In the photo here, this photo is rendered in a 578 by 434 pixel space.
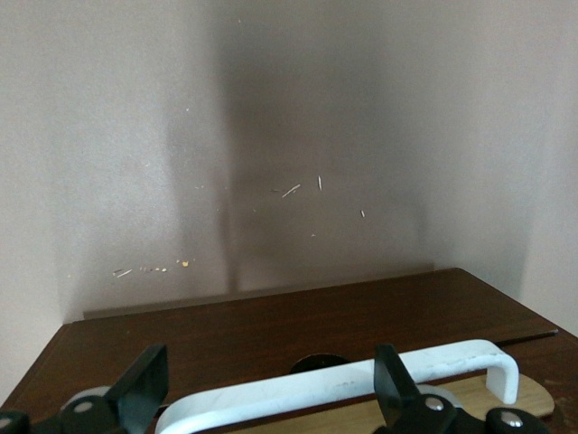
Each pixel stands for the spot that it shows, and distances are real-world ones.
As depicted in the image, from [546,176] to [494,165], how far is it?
62 millimetres

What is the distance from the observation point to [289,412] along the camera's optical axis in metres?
0.174

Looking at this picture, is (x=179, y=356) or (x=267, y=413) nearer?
(x=267, y=413)

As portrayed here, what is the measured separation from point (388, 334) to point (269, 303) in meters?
0.096

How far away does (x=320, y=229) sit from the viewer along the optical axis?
289 millimetres

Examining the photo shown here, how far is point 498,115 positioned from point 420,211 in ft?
0.346

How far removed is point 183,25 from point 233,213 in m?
0.132

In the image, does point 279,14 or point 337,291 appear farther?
point 337,291

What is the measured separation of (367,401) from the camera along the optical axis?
0.578 ft

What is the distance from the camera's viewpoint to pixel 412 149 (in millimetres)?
289

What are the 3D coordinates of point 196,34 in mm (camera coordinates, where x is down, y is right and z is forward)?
(-124, -64, 232)

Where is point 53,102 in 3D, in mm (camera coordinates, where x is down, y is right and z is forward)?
(-76, -154, 224)

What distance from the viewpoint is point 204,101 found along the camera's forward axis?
24.4 cm

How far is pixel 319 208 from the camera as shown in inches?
11.19

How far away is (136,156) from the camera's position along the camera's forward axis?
0.243 metres

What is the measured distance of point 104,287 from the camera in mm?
262

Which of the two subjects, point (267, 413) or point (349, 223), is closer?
point (267, 413)
